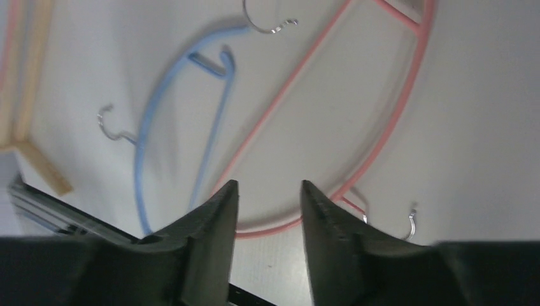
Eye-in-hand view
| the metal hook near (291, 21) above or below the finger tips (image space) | above |
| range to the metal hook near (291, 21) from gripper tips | 17.7 cm |
